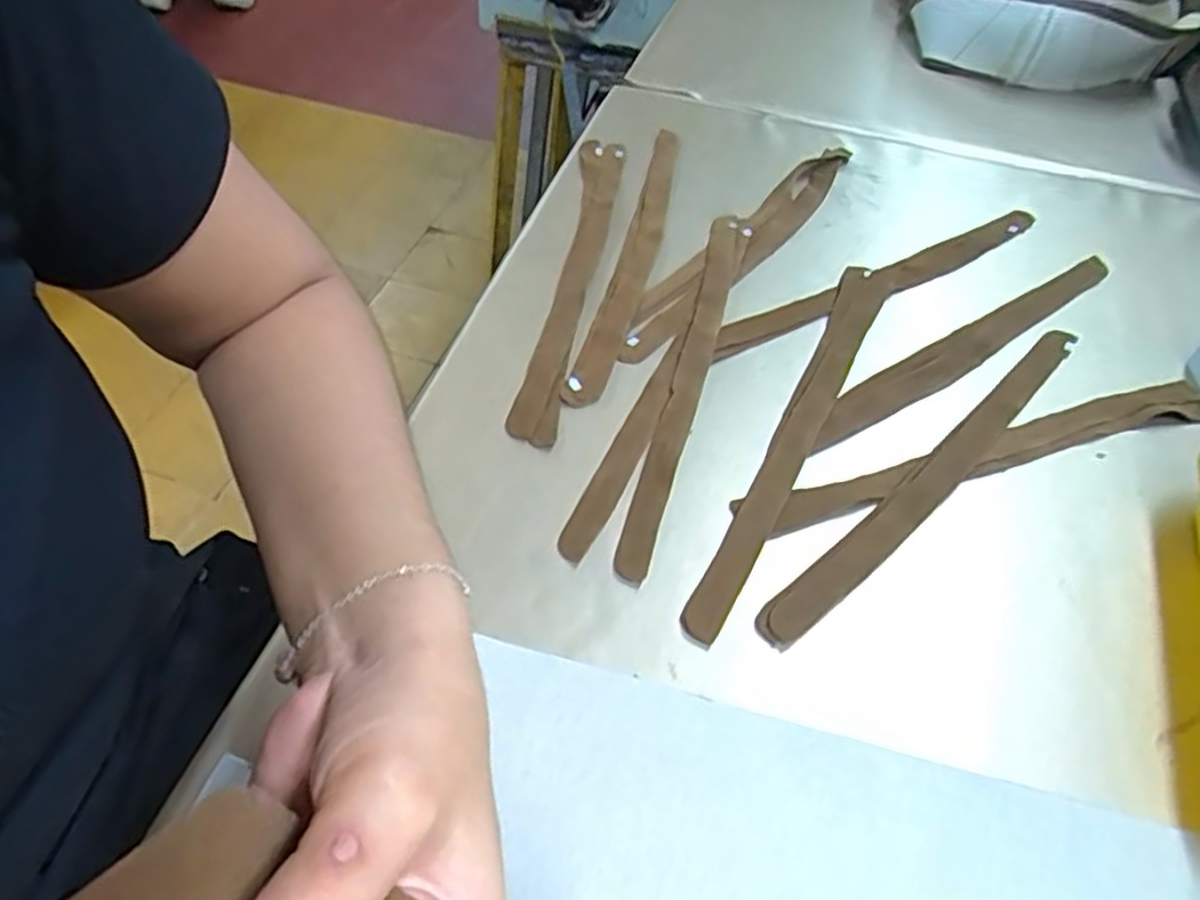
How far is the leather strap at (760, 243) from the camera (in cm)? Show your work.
Edge pixels: (620, 353), (851, 154)
Real span ≈ 21.9 cm
Apparent span = √((851 − 620)² + (353 − 154)²) = 305 px
Focal length ≈ 790 px
Depth = focal length × real span / apparent span = 790 × 21.9 / 305 = 56.7 cm
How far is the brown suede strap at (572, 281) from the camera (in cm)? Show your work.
Edge pixels: (602, 146), (527, 443)
Real span ≈ 20.9 cm
Apparent span = √((602 − 527)² + (443 − 146)²) = 306 px
Depth = focal length × real span / apparent span = 790 × 20.9 / 306 = 54.0 cm
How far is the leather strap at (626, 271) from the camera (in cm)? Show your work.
Edge pixels: (677, 138), (575, 407)
Real span ≈ 20.0 cm
Apparent span = √((677 − 575)² + (407 − 138)²) = 288 px
Depth = focal length × real span / apparent span = 790 × 20.0 / 288 = 54.9 cm
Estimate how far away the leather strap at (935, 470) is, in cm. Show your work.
Edge pixels: (765, 640), (1076, 339)
Real span ≈ 24.3 cm
Apparent span = √((1076 − 765)² + (640 − 339)²) = 433 px
Depth = focal length × real span / apparent span = 790 × 24.3 / 433 = 44.3 cm
